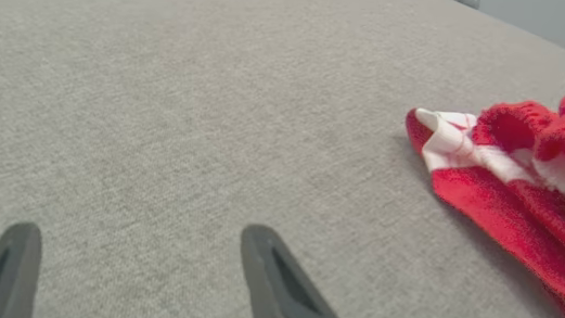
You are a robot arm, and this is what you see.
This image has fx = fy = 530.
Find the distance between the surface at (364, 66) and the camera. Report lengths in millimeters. 310 mm
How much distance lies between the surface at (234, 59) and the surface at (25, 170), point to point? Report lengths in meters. 0.138 m
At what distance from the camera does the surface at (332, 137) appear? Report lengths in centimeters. 23.5 cm
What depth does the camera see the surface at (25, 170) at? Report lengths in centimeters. 16.1 cm
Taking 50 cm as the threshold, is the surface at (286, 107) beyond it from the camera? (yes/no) no
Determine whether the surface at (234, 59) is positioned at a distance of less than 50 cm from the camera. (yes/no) yes
